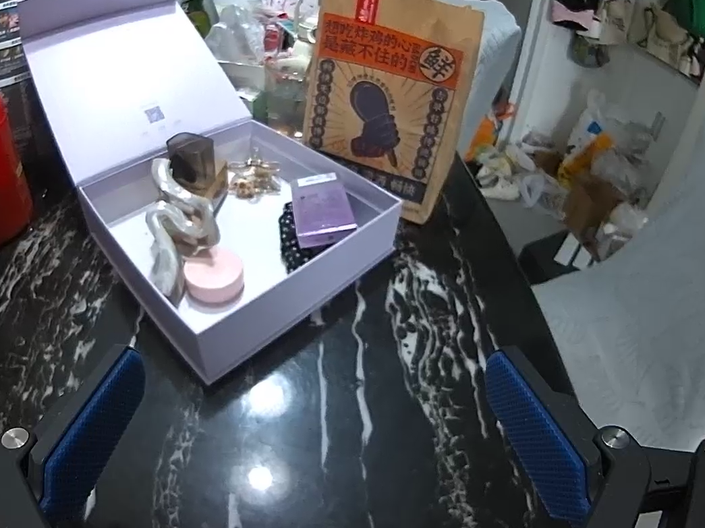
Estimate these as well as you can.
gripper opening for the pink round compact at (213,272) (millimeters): 48
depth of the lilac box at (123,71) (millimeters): 417
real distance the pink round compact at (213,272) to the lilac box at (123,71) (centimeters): 27.0
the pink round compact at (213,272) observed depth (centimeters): 33.0
